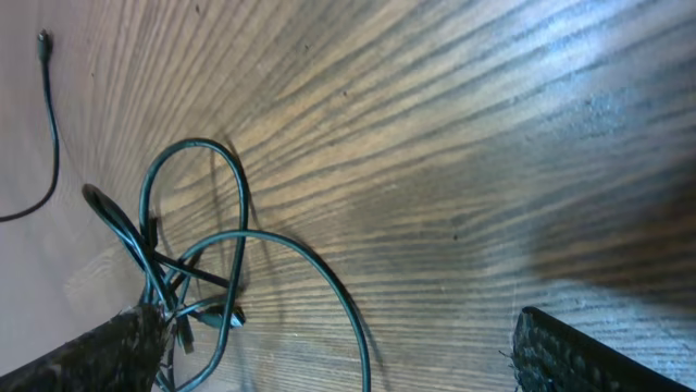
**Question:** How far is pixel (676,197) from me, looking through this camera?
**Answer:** 82 mm

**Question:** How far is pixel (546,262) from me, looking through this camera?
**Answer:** 106 mm

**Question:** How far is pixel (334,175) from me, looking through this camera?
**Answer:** 150 mm

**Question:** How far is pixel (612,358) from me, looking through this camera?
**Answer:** 66 mm

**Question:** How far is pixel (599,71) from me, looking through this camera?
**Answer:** 84 mm

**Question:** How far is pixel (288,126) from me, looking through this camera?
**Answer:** 158 mm

